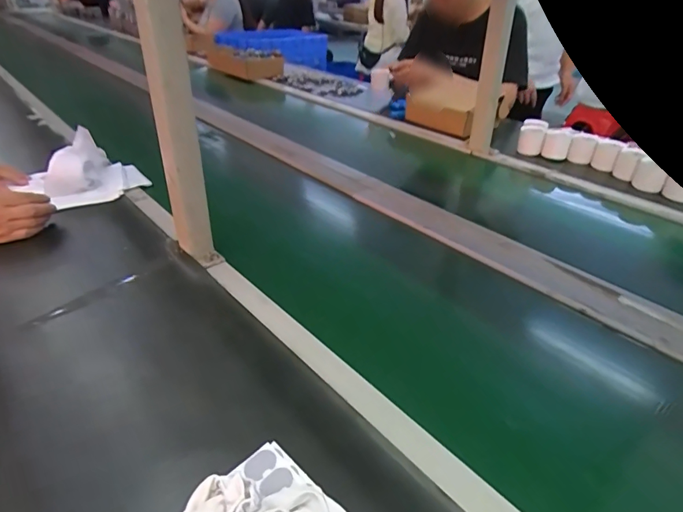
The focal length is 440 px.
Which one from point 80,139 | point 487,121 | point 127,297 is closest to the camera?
point 127,297

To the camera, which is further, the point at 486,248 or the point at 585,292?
the point at 486,248

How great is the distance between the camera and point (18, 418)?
43.1 cm

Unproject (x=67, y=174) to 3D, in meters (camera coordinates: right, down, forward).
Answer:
(-0.526, -0.156, 0.845)

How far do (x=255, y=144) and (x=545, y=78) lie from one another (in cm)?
143.2

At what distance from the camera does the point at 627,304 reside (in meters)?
0.58

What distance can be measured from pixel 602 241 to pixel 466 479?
971 mm

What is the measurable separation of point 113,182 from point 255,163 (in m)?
0.38

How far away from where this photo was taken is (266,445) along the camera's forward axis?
0.40 metres

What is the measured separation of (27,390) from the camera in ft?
1.52

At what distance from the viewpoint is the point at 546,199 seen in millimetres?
1120

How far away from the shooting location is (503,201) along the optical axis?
3.961 feet

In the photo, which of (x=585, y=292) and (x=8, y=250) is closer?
(x=585, y=292)

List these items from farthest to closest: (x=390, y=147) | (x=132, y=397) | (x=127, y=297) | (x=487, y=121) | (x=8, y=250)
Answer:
(x=390, y=147)
(x=487, y=121)
(x=8, y=250)
(x=127, y=297)
(x=132, y=397)

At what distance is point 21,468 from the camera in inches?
15.33

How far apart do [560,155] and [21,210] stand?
3.696ft

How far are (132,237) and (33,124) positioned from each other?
35.60 inches

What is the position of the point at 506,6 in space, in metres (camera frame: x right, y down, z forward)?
(0.341, -0.517, 0.911)

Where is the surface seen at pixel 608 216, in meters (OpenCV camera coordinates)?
(0.646, -0.096, 1.067)

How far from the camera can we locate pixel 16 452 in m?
0.40

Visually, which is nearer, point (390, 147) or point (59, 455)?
point (59, 455)

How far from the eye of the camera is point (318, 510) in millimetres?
348

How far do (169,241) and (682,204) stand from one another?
1007mm
